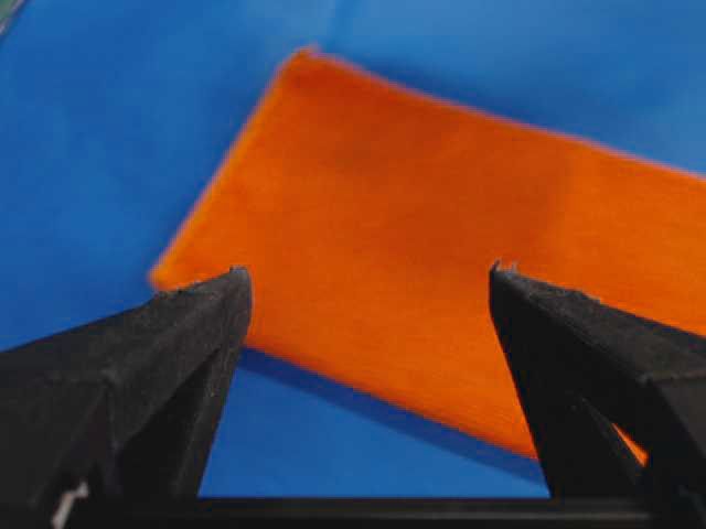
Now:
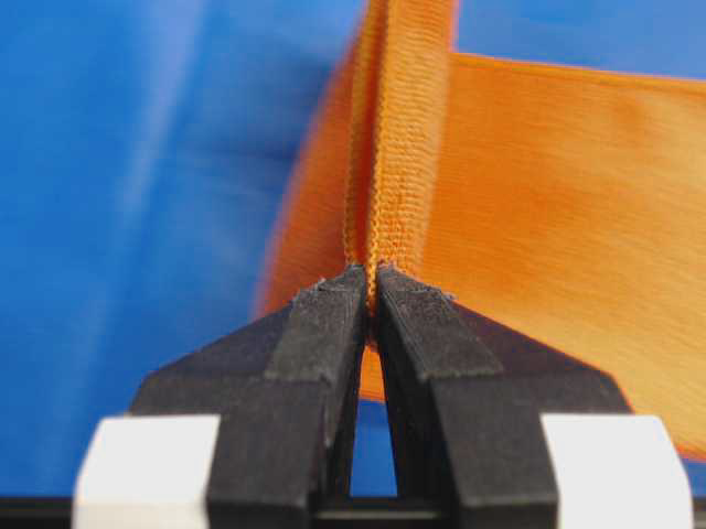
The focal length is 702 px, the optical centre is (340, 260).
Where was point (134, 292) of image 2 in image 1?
hidden
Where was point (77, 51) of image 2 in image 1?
[208, 74]
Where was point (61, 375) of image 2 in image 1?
hidden
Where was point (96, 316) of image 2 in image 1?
hidden
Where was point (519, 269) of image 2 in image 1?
hidden
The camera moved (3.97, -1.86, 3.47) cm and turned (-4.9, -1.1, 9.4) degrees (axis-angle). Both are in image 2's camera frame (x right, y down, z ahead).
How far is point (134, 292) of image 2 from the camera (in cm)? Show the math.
Match in image 1: hidden, so can't triangulate
Estimated depth ≈ 26.3 cm
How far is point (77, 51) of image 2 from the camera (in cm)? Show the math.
Match in image 1: (208, 74)
Lens distortion: small
With the camera's turn undone = (208, 74) rotated by (4.9, 1.1, -9.4) degrees = (185, 33)
Disparity in x = 185 − 77 = 108 px
Pixels from centre = 185 − 340 = -155 px
Depth = (focal length × move right − pixels from centre × move ahead) / disparity = (702 × 3.97 − (-155) × 3.47) / 108 = (2786.94 − (-537.85)) / 108 = 3324.79 / 108 = 30.8 cm
